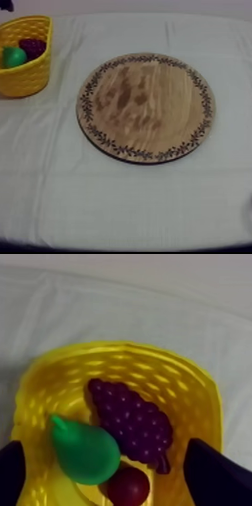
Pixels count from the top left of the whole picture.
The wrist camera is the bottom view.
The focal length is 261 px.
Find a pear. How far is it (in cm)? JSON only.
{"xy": [84, 451], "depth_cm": 26.3}
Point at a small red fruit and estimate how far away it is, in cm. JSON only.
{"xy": [128, 485], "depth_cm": 25.9}
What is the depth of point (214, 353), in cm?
38.4
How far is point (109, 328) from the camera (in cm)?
38.0
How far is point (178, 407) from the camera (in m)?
0.288
